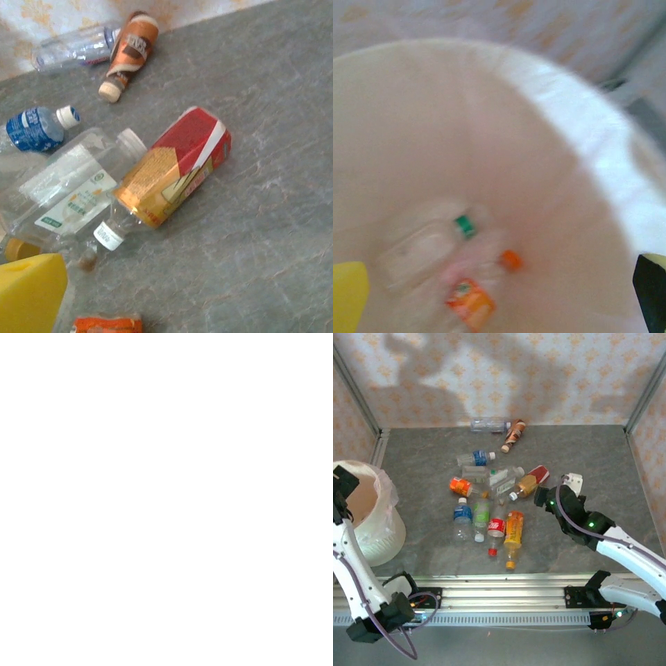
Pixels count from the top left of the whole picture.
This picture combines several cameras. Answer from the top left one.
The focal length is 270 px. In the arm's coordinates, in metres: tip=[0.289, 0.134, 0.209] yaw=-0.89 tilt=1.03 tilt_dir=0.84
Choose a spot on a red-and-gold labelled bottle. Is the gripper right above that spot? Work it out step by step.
Red-and-gold labelled bottle: at (173, 173)
Spot straight below the gripper: (253, 307)
Gap right in the image ≈ -0.064 m
Gap up in the image ≈ 0.123 m
Image right, in the arm's axes = (cos(yaw), sin(yaw)) = (cos(-0.89), sin(-0.89)) = (0.629, -0.777)
Image up, in the arm's axes = (-sin(yaw), cos(yaw)) = (0.777, 0.629)
Move = gap right × image right + gap up × image up = -0.064 × (0.629, -0.777) + 0.123 × (0.777, 0.629) = (0.055, 0.127) m
New position = tip + move = (0.289, 0.134) + (0.055, 0.127) = (0.344, 0.261) m
Length of the move = √(0.055² + 0.127²) = 0.138 m
Lined up (within 0.02 m)? 0.138 ≥ 0.02, so no
